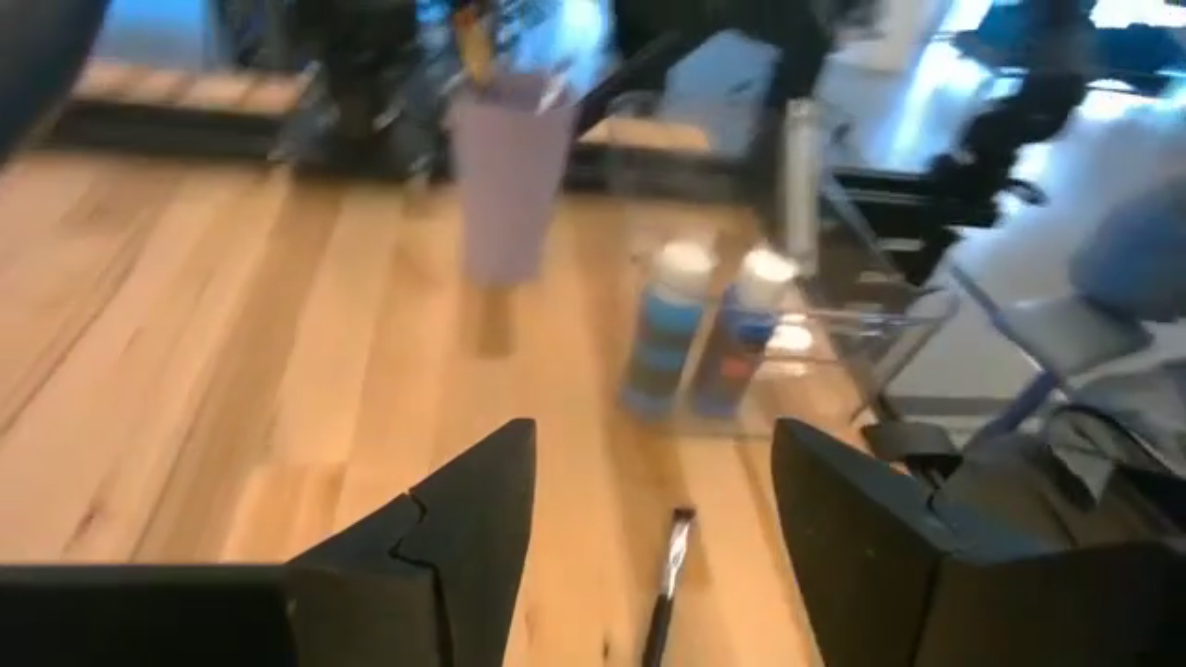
- the white cap at [768, 271] width (meters): 0.025
